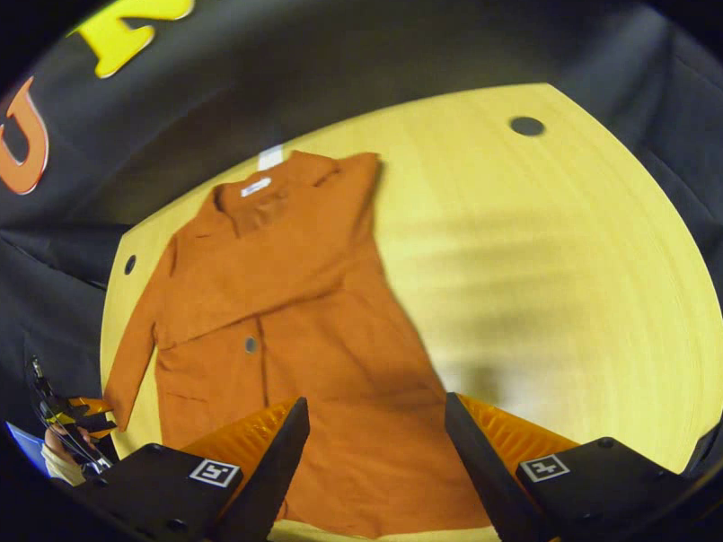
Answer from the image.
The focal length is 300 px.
From where this photo was taken, how far away is the point at <391, 104> in mm? Roughly is fine. -> Approximately 432 millimeters.
distance from camera to the point at <366, 327> in mm? Roughly is fine. -> Approximately 289 millimeters.
between the point at <367, 482> and the point at <153, 187> which is further from camera -> The point at <153, 187>.
Which is farther from the spot the photo was taken from, the point at <460, 188> or the point at <535, 266>? -> The point at <460, 188>.
What's the camera's distance to the point at <383, 398> in mm? Roughly is fine. -> Approximately 252 millimeters.
